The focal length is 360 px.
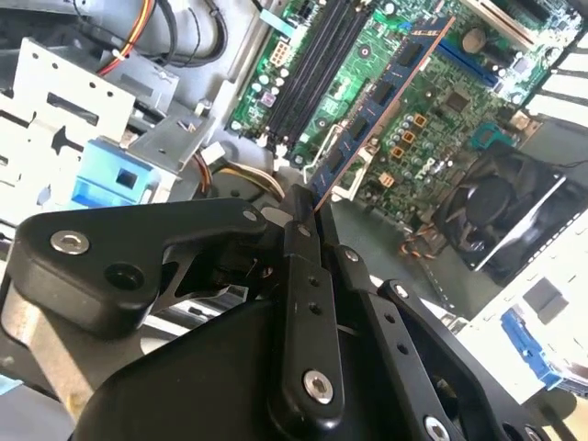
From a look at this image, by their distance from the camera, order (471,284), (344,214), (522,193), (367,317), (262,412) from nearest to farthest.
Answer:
(262,412)
(367,317)
(522,193)
(471,284)
(344,214)

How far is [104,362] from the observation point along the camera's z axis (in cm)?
6.2

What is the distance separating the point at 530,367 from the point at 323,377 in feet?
1.27

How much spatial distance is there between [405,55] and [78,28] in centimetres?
27.5

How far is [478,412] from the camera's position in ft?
0.26

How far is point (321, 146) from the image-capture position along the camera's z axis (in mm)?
368

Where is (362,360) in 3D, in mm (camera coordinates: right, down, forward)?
(16, 32, 82)

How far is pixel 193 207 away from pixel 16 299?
44 mm

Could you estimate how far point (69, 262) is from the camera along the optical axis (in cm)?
6.5

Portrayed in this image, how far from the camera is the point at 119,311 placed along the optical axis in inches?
2.50

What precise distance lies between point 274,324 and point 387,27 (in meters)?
0.32

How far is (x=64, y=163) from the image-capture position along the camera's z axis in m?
0.22

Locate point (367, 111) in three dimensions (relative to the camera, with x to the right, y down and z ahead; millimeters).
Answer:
(29, -43, 144)

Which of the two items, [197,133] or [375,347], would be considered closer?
[375,347]

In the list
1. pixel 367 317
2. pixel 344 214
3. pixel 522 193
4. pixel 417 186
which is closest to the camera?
pixel 367 317

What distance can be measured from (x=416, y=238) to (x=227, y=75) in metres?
0.25

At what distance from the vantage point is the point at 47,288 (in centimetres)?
6.3

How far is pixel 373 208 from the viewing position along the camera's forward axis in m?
0.41

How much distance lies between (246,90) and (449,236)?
23.1 centimetres

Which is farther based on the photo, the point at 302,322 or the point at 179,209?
the point at 179,209

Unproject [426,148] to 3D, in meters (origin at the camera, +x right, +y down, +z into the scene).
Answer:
(0.137, -0.073, 0.371)

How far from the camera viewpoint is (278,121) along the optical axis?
1.157ft

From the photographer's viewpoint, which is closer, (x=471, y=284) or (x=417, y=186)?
(x=471, y=284)
